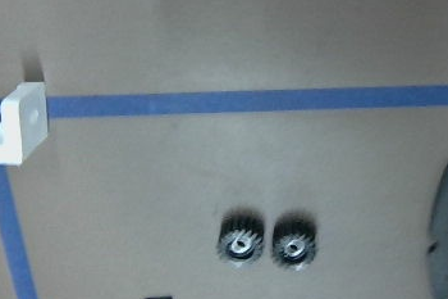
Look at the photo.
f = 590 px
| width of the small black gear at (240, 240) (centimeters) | 2 |
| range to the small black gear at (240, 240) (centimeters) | 28 |
